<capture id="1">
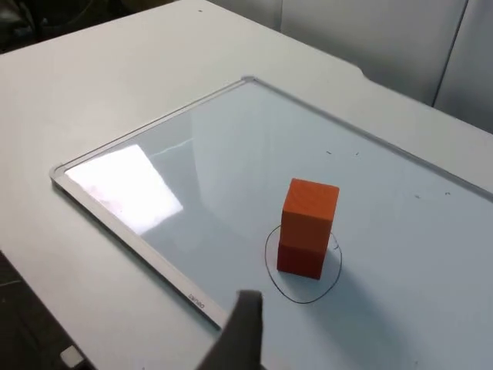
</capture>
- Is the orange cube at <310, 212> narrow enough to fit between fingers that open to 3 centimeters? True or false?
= False
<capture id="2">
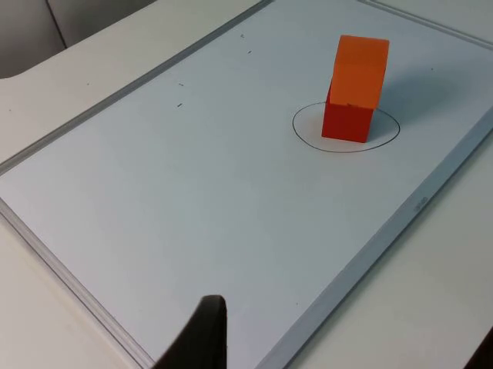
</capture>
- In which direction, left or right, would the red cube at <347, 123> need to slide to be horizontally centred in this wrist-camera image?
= left
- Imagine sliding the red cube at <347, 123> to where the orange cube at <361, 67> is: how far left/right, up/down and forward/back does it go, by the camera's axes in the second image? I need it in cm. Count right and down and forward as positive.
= (+0.3, -4.6, -5.3)
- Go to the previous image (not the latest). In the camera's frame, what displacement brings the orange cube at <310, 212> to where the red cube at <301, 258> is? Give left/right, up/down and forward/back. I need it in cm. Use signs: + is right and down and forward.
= (-0.3, +5.0, +4.6)
